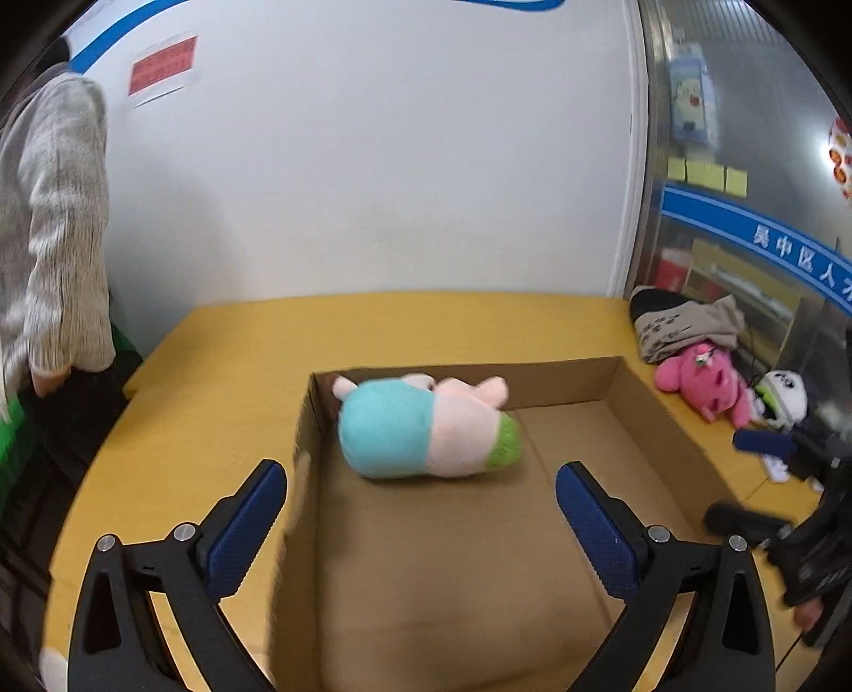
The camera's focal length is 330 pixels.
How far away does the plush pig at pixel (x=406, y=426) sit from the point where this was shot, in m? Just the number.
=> 0.294
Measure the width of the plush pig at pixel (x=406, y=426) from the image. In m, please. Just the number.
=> 0.101
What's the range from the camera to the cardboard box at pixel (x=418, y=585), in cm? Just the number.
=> 24.0
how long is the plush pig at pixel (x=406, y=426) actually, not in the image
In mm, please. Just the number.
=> 174
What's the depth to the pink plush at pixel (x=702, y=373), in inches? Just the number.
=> 16.9
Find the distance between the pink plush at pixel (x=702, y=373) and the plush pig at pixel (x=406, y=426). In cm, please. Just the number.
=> 53.5
